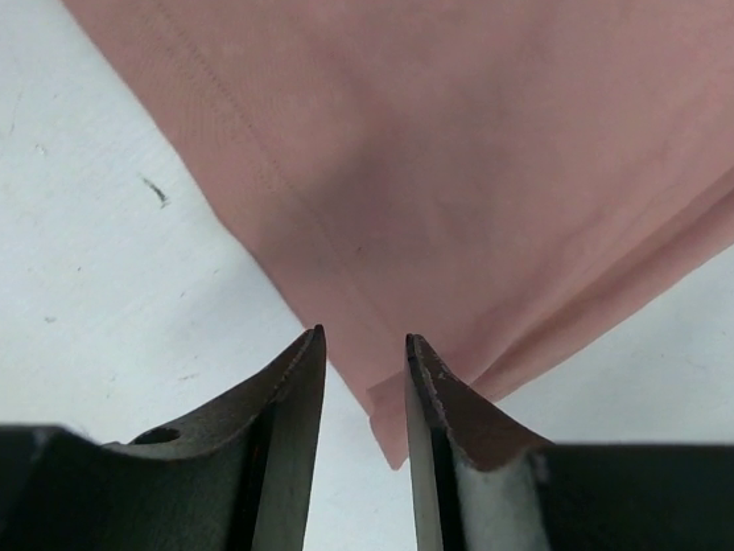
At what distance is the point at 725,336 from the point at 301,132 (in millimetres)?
198

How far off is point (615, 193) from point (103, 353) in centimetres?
21.3

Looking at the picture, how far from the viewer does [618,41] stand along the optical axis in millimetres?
175

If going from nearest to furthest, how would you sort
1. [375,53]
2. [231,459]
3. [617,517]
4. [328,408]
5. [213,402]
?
[617,517] < [231,459] < [213,402] < [375,53] < [328,408]

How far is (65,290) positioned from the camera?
0.203 meters

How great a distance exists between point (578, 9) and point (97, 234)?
189 mm

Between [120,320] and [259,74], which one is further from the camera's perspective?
[120,320]

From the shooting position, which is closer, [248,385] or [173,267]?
[248,385]

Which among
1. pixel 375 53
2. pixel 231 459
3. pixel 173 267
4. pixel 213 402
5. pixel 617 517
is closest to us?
pixel 617 517

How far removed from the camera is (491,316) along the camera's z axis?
0.671ft

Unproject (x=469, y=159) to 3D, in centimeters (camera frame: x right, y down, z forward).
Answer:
(3.7, -4.2, 18.7)

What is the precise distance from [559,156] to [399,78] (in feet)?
0.213

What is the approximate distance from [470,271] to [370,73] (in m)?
0.082

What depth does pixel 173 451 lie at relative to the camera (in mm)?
64

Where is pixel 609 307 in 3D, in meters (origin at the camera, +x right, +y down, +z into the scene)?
(0.097, 0.013, 0.202)

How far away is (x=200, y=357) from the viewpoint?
0.214 metres

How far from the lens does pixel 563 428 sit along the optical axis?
232 millimetres

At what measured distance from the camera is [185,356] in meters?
0.214

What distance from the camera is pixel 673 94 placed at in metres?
0.182

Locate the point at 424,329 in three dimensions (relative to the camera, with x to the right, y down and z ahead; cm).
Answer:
(2.3, 2.2, 20.8)

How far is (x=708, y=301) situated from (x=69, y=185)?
0.256 meters

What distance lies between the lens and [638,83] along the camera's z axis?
0.591ft
